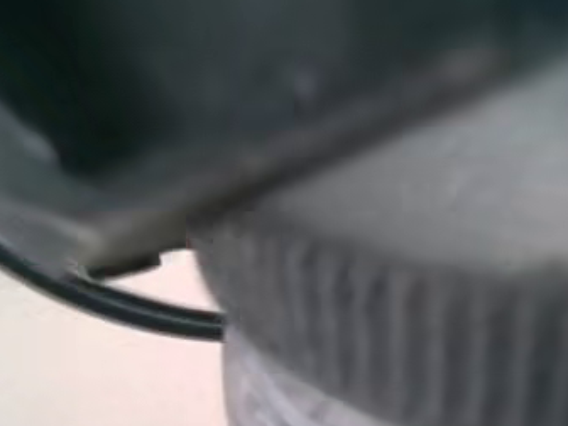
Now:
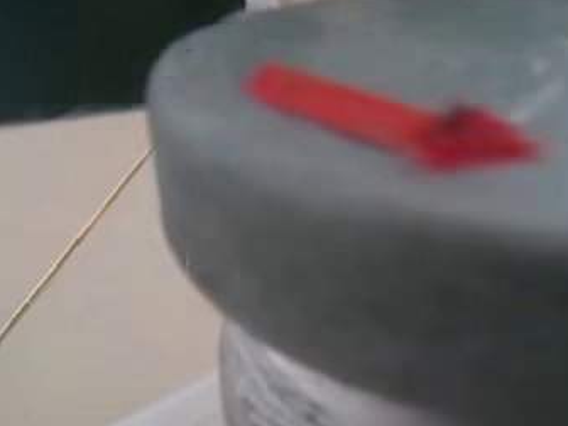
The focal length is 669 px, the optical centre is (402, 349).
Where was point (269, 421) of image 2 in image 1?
moved
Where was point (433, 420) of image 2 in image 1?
moved
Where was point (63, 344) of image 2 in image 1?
out of view
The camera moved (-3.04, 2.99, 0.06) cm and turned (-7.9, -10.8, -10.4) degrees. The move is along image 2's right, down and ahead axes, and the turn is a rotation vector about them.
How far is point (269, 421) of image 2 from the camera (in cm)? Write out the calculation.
Same point in image 1: it moved, so can't triangulate
Depth ≈ 6.0 cm
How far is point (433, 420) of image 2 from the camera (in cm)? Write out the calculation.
Same point in image 1: it moved, so can't triangulate
Depth ≈ 5.2 cm
